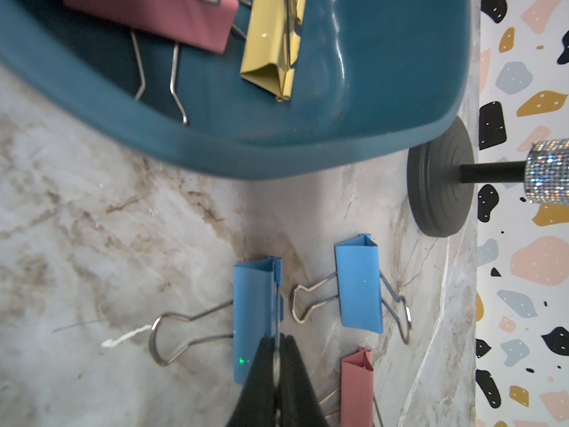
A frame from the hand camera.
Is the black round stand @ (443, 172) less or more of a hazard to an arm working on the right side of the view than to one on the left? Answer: More.
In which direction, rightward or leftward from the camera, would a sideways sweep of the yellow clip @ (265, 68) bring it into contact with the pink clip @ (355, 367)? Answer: Rightward.
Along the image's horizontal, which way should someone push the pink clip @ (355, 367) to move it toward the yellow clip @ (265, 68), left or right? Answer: Left.
